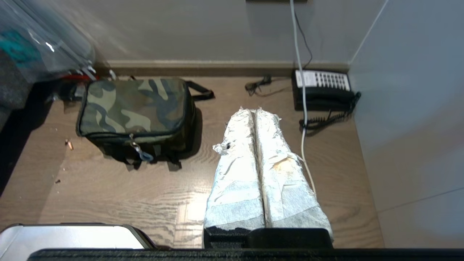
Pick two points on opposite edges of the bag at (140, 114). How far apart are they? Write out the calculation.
Real size ≈ 29.9 cm
Edge pixels: (122, 161), (156, 78)
Size in the image = √((156 - 122)² + (161 - 78)²) = 90 px
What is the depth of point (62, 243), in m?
0.452
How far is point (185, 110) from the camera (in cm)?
68.7
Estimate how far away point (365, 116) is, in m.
0.769
